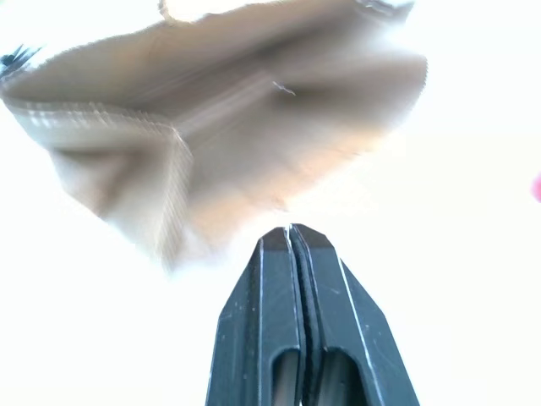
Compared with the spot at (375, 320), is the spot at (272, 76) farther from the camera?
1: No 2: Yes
2

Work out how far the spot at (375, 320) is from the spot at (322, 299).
0.010 m

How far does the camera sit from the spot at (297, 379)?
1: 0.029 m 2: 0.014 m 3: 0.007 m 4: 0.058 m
4

